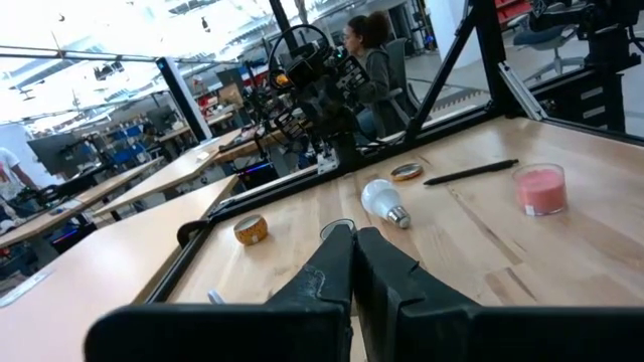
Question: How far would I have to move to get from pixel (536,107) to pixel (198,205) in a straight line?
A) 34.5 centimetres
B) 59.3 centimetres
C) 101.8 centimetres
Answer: C

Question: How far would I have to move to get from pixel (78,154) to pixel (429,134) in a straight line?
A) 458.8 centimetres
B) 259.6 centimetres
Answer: A

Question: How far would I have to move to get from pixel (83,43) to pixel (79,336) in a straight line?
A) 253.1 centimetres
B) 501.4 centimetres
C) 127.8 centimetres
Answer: B

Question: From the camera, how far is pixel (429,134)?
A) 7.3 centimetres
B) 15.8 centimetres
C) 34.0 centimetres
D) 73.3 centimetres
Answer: D

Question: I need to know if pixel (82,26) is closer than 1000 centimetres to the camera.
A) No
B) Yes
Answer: B

